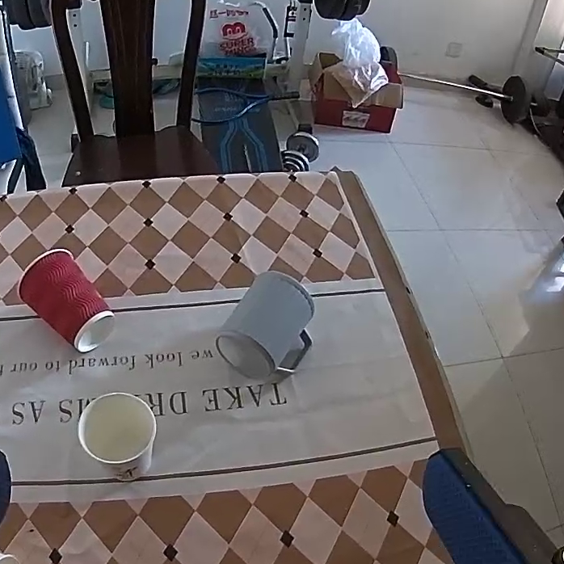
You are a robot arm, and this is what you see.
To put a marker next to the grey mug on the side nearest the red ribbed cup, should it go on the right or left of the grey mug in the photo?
left
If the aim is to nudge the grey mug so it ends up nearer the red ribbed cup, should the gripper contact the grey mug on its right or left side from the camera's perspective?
right
